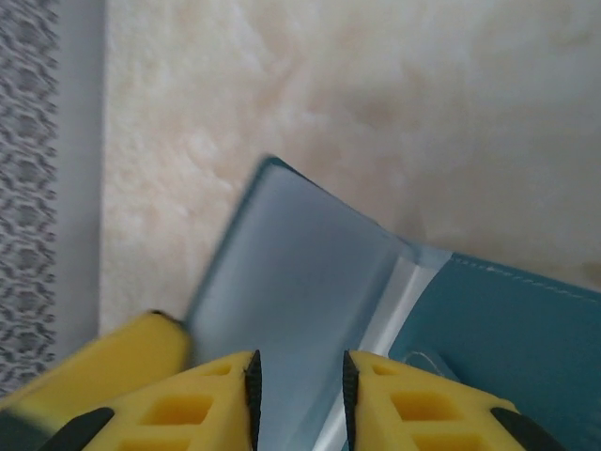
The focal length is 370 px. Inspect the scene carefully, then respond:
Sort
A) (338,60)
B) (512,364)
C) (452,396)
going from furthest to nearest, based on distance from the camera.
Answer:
(338,60), (512,364), (452,396)

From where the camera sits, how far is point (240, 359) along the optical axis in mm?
84

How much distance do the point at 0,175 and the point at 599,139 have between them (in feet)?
1.996

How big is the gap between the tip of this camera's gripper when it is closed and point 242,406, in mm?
22

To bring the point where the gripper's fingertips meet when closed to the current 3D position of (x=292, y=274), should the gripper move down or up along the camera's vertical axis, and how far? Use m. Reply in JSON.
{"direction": "up", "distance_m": 0.021}

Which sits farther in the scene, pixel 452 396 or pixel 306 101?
pixel 306 101

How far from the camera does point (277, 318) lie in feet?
0.397

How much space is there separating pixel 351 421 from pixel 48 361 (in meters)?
0.607

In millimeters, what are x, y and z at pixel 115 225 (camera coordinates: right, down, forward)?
(-218, -4, 431)

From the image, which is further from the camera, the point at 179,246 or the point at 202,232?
the point at 179,246

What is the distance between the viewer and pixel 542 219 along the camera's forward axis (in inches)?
4.56

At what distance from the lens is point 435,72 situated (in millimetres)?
141

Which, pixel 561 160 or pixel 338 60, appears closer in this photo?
pixel 561 160

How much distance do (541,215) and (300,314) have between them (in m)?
0.083

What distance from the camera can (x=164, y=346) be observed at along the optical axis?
0.107 meters

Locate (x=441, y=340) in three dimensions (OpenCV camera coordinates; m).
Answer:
(0.049, 0.038, 0.127)

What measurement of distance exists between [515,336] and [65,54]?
62.6 cm

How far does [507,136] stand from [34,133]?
58.0 centimetres

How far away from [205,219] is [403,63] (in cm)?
17.6

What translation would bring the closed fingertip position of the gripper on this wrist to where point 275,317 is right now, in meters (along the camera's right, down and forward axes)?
(-0.009, -0.007, 0.027)

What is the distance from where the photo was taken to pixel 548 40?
4.48 inches

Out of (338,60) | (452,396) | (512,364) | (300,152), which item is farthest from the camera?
(300,152)

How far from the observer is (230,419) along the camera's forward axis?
0.209ft

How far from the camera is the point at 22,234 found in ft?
1.637

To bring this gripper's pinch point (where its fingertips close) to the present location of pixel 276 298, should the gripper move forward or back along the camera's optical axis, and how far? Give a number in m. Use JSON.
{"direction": "forward", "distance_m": 0.026}

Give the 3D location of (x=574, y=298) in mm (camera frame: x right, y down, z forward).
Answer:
(76, 19, 102)

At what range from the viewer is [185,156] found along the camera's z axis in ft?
0.969
